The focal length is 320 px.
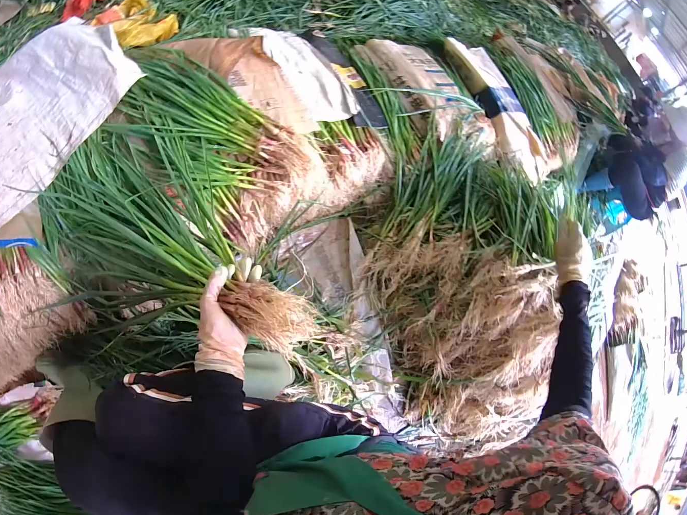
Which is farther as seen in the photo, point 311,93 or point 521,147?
point 521,147

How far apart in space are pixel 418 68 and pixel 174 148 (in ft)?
2.593

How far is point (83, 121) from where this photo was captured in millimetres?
419

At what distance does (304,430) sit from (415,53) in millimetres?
1134

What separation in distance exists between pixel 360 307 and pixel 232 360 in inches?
18.88

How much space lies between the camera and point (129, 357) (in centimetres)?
52.7

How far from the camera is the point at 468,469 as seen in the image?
21.4 centimetres

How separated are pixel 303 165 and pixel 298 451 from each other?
51.1cm

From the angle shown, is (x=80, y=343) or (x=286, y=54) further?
(x=286, y=54)

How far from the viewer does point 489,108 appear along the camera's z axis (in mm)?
969

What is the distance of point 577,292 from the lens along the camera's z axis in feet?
1.274

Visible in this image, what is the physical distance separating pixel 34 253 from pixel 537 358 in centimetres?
105.4

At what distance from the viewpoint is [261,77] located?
2.135ft

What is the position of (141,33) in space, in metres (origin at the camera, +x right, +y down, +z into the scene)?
(-0.645, -0.744, 0.673)

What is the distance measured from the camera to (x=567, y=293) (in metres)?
0.408

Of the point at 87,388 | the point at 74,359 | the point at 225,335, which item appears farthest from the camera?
the point at 74,359

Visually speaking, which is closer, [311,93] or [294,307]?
[294,307]

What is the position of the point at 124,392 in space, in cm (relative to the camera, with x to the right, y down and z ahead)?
(-27.3, 17.6, 30.1)

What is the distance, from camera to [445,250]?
0.738 metres

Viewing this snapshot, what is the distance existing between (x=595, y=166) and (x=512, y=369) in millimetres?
1668

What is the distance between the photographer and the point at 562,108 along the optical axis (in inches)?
46.23

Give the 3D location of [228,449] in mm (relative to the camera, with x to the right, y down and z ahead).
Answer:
(-134, 237, 312)

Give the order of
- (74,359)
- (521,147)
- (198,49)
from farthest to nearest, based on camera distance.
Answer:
1. (521,147)
2. (198,49)
3. (74,359)
